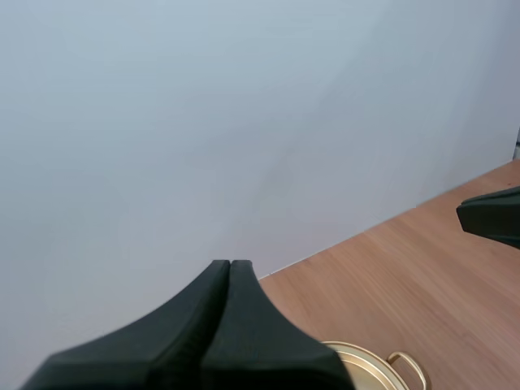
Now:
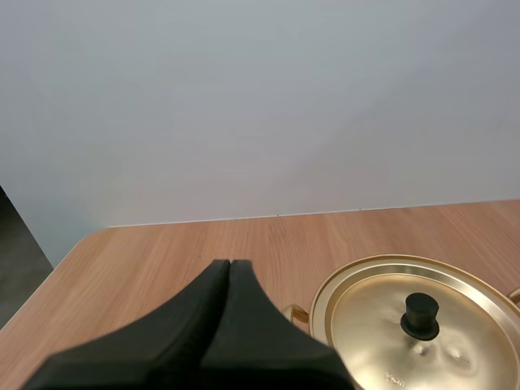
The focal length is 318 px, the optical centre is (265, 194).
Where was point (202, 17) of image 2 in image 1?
[68, 181]
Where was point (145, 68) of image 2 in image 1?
[20, 240]
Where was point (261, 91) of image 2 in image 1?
[149, 220]
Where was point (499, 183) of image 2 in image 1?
[368, 216]
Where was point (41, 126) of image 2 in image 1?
out of view
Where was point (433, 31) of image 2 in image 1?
[282, 133]
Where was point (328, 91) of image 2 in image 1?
[211, 201]
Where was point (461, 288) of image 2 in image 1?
[358, 361]
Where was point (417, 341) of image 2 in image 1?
out of view
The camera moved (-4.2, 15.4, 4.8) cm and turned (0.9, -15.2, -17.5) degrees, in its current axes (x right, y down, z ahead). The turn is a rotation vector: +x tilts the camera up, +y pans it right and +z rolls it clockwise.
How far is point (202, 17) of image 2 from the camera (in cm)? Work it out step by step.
Match in image 1: (68, 181)
Lens distortion: small
Without the rotation = (68, 181) rotated by (-0.9, 15.2, 17.5) degrees = (180, 147)
Disparity in y = 147 - 17 = 130 px
Pixels from centre = 147 - 194 = -47 px
Depth = (focal length · move down - pixels from centre · move ahead) / disparity = (318 · 15.4 - (-47) · 4.8) / 130 = (4897.2 - (-225.6)) / 130 = 5122.8 / 130 = 39.4 cm
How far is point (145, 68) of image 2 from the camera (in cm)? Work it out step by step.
Match in image 1: (20, 240)
Lens distortion: small
Without the rotation = (20, 240) rotated by (-0.9, 15.2, 17.5) degrees = (130, 185)
Disparity in y = 185 - 68 = 117 px
Pixels from centre = 185 - 194 = -9 px
Depth = (focal length · move down - pixels from centre · move ahead) / disparity = (318 · 15.4 - (-9) · 4.8) / 117 = (4897.2 - (-43.2)) / 117 = 4940.4 / 117 = 42.2 cm
